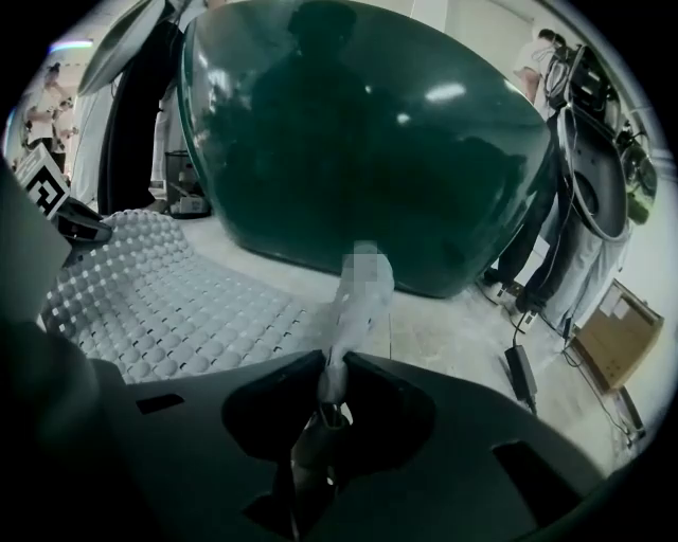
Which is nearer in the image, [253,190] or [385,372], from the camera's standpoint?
[385,372]

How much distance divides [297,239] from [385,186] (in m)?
0.193

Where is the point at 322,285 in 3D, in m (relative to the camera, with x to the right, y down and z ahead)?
(-0.030, 0.027, 0.333)

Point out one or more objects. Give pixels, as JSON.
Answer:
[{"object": "power adapter", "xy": [522, 374]}]

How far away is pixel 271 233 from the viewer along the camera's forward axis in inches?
12.57

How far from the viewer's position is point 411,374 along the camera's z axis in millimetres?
65

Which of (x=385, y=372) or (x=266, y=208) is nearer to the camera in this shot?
(x=385, y=372)

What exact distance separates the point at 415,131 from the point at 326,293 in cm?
30.5

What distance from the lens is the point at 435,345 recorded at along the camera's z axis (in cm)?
25.6

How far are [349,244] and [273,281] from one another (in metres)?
0.165

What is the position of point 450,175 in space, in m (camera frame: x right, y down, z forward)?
(0.172, -0.147, 0.191)

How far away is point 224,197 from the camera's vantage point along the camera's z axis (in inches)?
11.02

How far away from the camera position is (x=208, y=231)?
0.440 meters

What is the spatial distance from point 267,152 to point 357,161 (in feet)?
0.481

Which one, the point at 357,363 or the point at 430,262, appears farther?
the point at 430,262

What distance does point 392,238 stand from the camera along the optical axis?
0.283 metres

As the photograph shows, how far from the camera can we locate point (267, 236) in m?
0.327

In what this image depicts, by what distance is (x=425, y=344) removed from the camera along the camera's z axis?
0.254m
